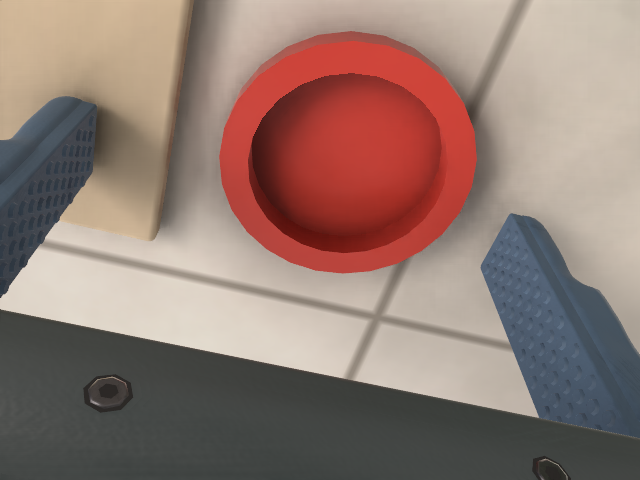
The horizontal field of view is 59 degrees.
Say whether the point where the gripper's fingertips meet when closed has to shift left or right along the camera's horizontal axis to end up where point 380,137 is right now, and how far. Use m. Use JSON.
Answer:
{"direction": "right", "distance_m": 0.020}

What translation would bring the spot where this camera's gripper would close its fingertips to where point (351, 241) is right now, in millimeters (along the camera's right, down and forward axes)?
(13, 13, 17)

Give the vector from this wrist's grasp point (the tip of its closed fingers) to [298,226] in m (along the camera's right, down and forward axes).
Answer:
(-0.003, 0.009, 0.017)

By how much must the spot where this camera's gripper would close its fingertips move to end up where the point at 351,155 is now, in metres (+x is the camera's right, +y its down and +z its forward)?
(0.013, -0.011, 0.005)

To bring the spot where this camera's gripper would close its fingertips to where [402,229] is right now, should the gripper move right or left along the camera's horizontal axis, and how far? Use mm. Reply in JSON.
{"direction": "right", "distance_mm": 28}

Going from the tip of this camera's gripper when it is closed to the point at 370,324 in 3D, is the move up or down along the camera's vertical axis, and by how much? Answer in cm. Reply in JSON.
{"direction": "down", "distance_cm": 4.2}

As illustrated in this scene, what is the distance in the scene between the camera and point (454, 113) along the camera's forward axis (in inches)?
5.53

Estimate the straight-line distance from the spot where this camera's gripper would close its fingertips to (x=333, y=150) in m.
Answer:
0.015

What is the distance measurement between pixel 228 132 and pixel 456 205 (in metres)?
0.065

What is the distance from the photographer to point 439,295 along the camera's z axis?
18.5cm

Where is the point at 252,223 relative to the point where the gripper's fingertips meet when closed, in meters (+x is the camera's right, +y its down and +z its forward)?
(-0.015, 0.008, 0.007)

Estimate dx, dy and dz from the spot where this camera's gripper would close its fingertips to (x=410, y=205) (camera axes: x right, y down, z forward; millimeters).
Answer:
(30, 3, 14)

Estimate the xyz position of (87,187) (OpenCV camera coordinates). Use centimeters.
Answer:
(-6.4, -1.4, 15.4)

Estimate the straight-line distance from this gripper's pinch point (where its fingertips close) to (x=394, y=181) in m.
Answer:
0.027

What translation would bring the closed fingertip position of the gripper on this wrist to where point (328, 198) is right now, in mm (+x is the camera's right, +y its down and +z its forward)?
(6, 1, 12)

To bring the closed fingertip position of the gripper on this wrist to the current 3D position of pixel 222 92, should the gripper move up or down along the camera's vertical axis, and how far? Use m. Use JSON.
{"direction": "up", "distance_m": 0.026}

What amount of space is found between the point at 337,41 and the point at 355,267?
0.066 m

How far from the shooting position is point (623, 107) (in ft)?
0.488

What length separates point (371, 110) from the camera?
0.149 meters

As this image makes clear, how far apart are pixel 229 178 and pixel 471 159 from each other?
6.4cm
